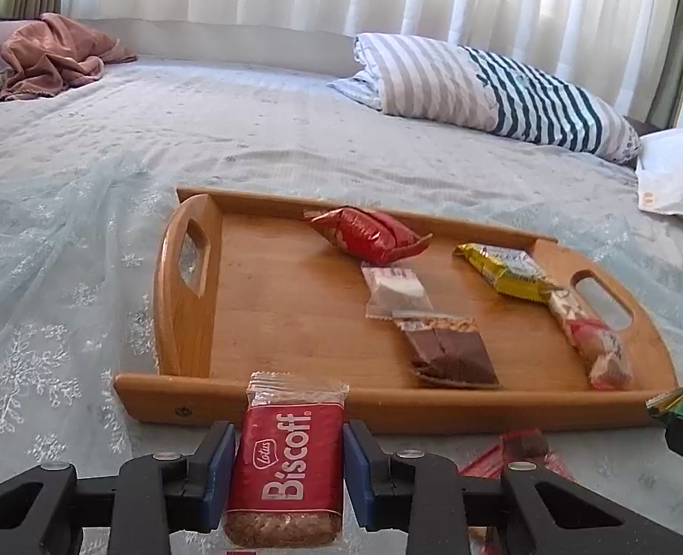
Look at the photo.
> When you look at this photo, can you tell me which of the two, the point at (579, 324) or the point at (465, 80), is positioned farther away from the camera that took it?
The point at (465, 80).
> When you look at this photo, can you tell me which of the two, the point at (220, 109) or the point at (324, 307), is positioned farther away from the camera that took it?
The point at (220, 109).
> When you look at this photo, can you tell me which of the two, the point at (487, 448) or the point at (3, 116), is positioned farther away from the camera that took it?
The point at (3, 116).
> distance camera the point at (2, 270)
About 281 millimetres.
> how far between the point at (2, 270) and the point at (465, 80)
About 1213 millimetres.
